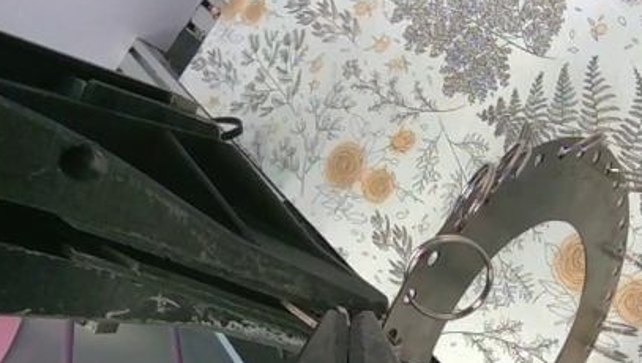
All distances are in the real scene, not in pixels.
Operator: If I drew a straight line from point <368, 174> to point <193, 40>, how long would it be? Reply in plain English.
Robot: ~33.4 cm
Operator: distance from camera to point <283, 87>? Reply in plain English.
Robot: Depth: 63.7 cm.
Operator: How far would I have to move to get from point <283, 87> to point <314, 359> in a straight line? Reply in plain English.
Robot: They're about 54.1 cm apart.
Operator: From this vantage point, how far off is point <368, 174>? Reply in plain English.
Robot: 54.5 cm from the camera.
Operator: Kindly provide the distance between point <218, 344> and point <409, 177>. Reply in plain English.
Robot: I'd say 22.3 cm.
Operator: Along the optical axis, what's the offset from point <314, 359> to point <218, 344>? Reply in plain English.
Robot: It's 47.9 cm farther away.
Operator: Quick one: depth of point <316, 89>? Reply in plain English.
Robot: About 61.1 cm from the camera.
Operator: Tell me which of point <193, 40> and point <409, 177> is more distant from the lens. Reply in plain English.
Robot: The more distant is point <193, 40>.
